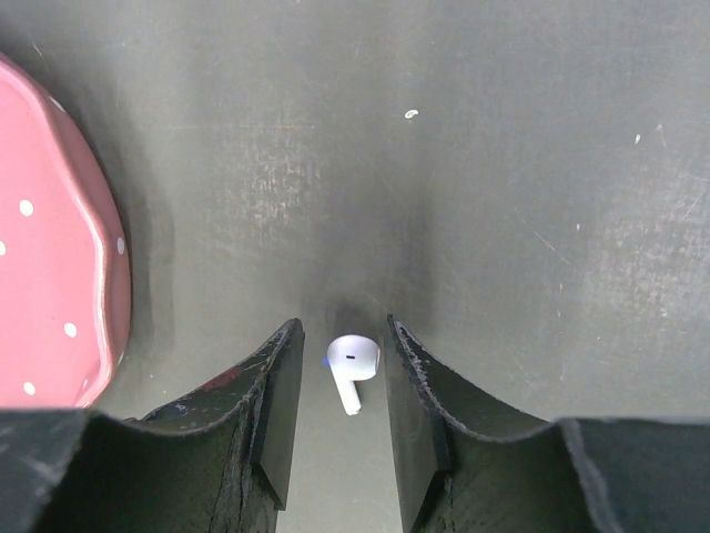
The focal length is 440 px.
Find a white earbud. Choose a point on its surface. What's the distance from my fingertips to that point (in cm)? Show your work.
Where the fingertips would meet: at (343, 329), depth ≈ 14.9 cm
White earbud: at (353, 354), depth ≈ 14.8 cm
Ahead = object depth − fingertip depth = 14.8 − 14.9 = -0.1 cm
Right of the fingertips ≈ 0.3 cm
Down from the fingertips ≈ 0.9 cm
Distance = √(ahead² + right² + down²) = √((-0.1)² + 0.3² + 0.9²) = 1.0 cm
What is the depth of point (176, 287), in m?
0.172
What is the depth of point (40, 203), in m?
0.167
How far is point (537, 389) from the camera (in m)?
0.143
